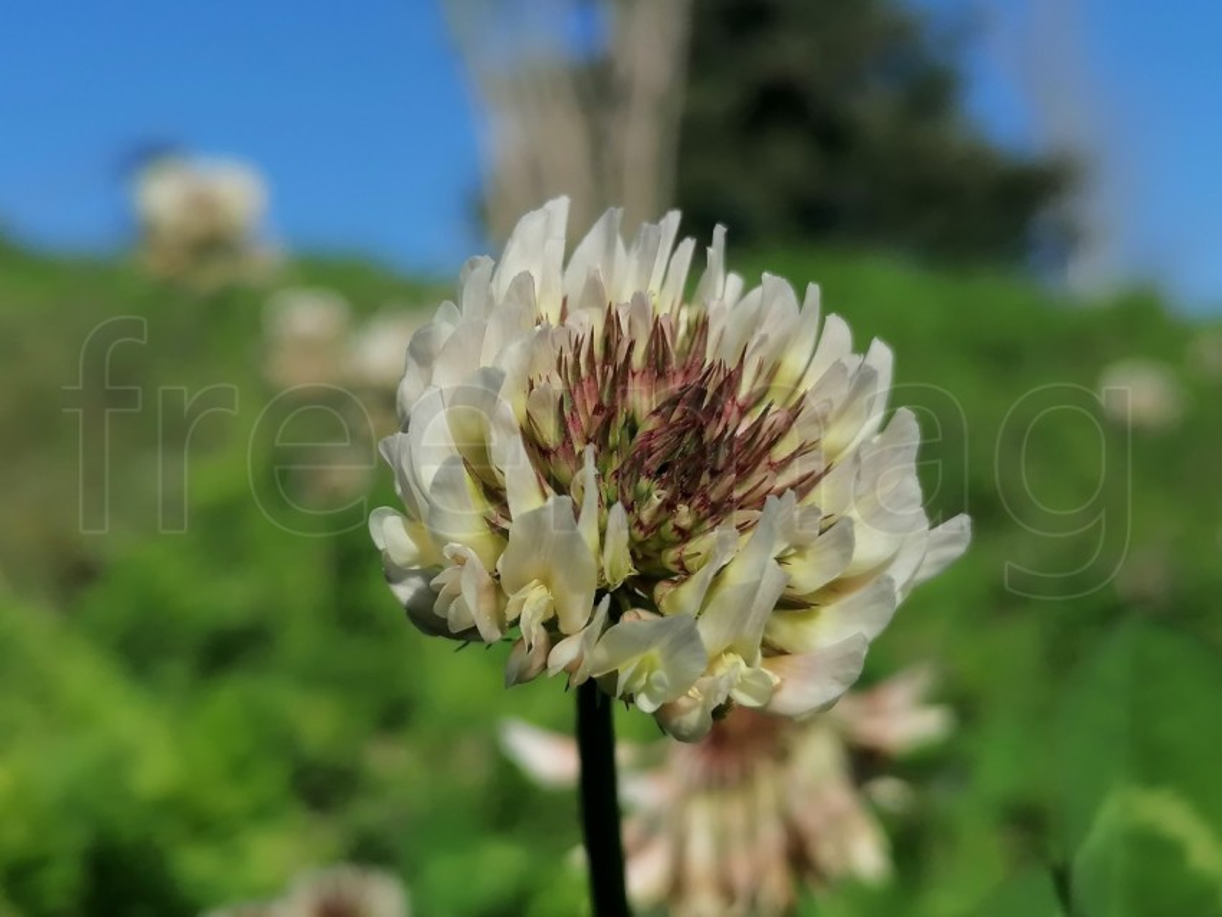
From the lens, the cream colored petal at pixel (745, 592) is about 7 centimetres away.
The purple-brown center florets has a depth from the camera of 7 centimetres.
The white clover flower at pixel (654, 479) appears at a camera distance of 7 centimetres.
